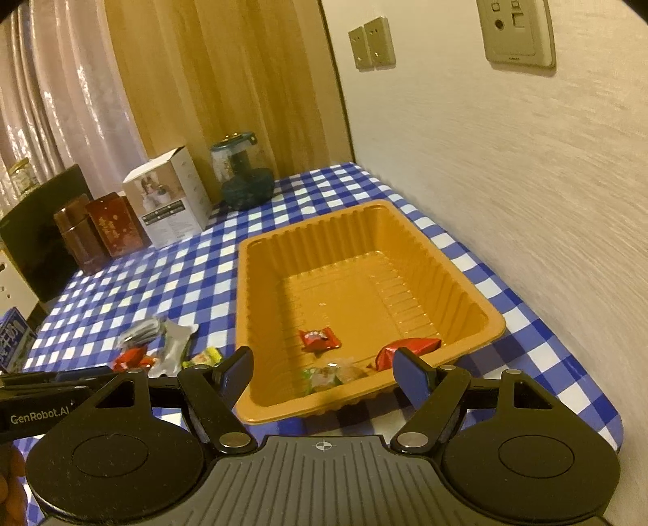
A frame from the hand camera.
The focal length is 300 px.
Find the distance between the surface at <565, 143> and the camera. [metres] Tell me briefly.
It's about 0.171 meters away.
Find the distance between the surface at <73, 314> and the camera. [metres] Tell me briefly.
It's about 0.499 meters away.
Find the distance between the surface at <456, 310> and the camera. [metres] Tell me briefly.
It's about 0.261 meters away.
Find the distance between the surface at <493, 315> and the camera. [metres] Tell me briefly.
It's about 0.214 meters away.
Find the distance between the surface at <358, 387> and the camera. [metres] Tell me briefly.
It's about 0.201 meters away.
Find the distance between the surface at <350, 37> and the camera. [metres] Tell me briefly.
It's about 0.462 meters away.
